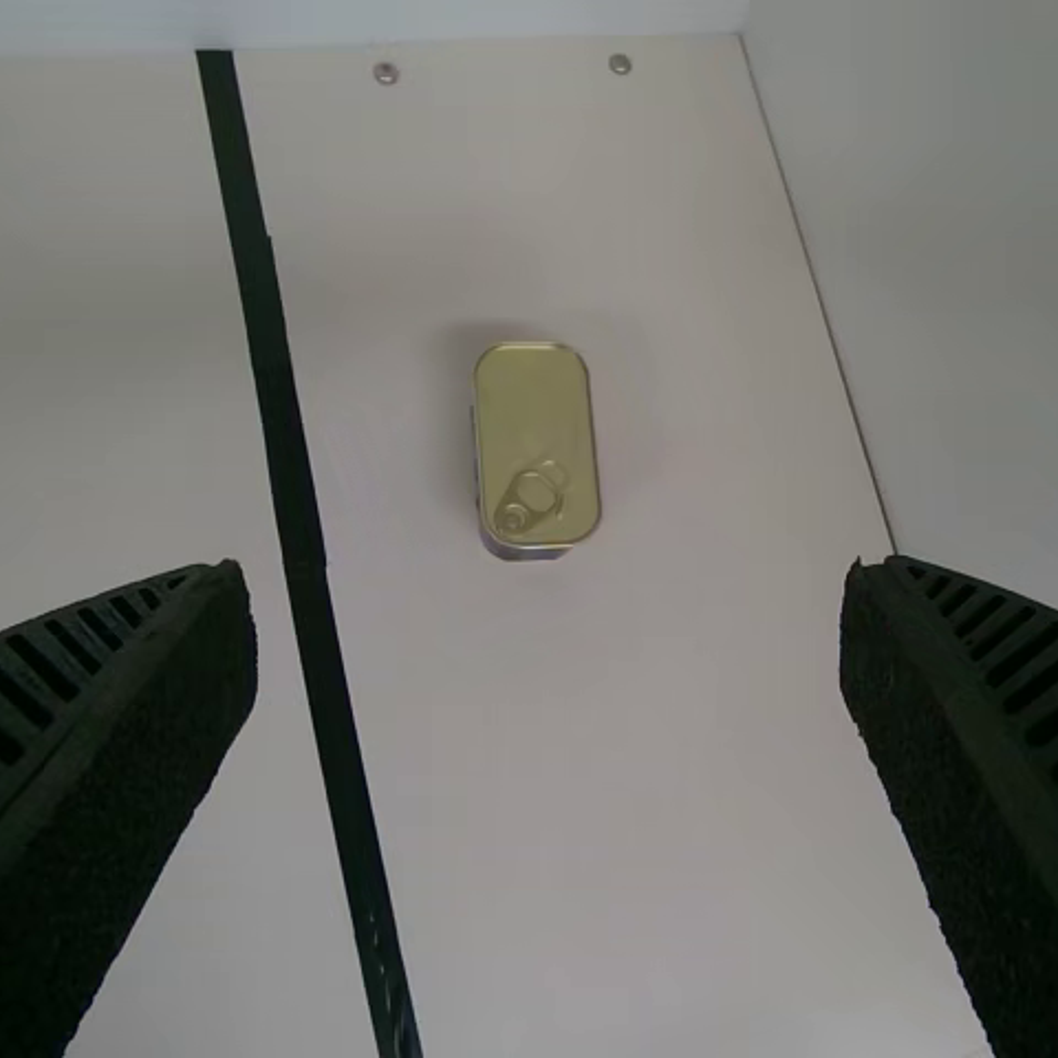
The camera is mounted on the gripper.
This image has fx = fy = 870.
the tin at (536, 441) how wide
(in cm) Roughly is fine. 6 cm.
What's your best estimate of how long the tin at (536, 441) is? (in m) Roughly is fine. 0.10 m.
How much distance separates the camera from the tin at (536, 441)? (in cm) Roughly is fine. 41 cm.
